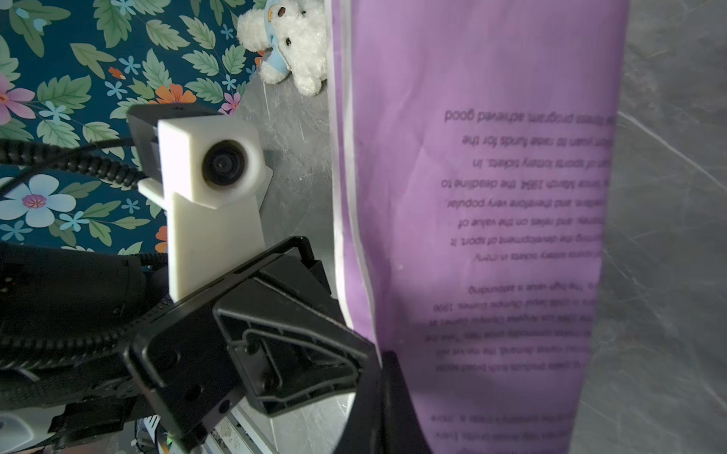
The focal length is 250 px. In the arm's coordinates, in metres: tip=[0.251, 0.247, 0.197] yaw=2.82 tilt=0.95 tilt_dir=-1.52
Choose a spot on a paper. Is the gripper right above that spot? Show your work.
Paper: pixel (475, 90)
Where the gripper would land: (462, 347)
Gap right in the image ≈ 0.050 m
Gap up in the image ≈ 0.069 m
Image right, in the arm's axes = (cos(yaw), sin(yaw)) = (cos(2.82), sin(2.82)) = (-0.949, 0.316)
Image up, in the arm's axes = (-sin(yaw), cos(yaw)) = (-0.316, -0.949)
Move = gap right × image right + gap up × image up = 0.050 × (-0.949, 0.316) + 0.069 × (-0.316, -0.949) = (-0.069, -0.050) m
Goal = tip + move = (0.251, 0.247) + (-0.069, -0.050) = (0.182, 0.197) m
Length of the move = √((-0.069)² + (-0.050)²) = 0.085 m
Lined up (within 0.02 m)? 0.085 ≥ 0.02, so no
